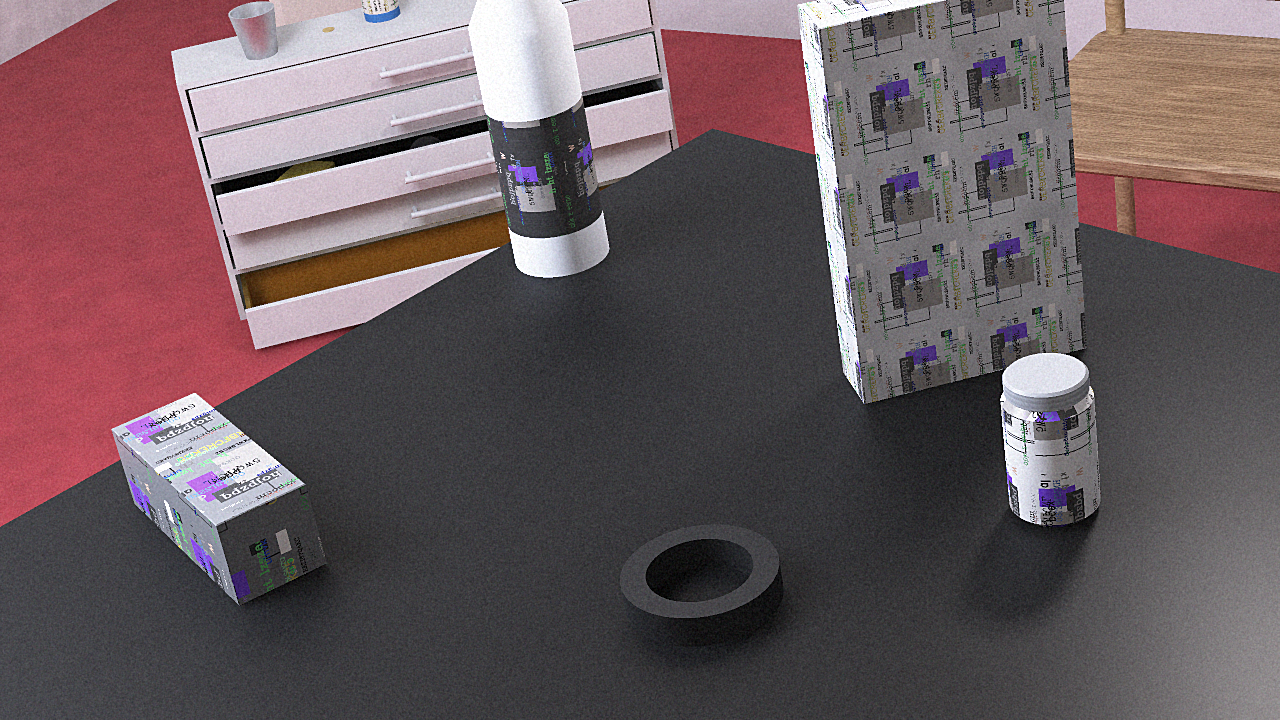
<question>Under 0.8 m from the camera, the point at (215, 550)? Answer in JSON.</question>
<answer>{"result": false}</answer>
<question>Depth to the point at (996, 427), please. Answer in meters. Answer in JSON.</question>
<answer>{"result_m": 1.73}</answer>
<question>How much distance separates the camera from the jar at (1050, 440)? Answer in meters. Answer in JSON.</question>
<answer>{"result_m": 1.56}</answer>
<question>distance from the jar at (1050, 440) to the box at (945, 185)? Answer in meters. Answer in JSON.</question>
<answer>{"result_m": 0.25}</answer>
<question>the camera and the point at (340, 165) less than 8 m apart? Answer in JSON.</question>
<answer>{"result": true}</answer>
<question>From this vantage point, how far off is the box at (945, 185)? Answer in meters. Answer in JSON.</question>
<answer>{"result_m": 1.71}</answer>
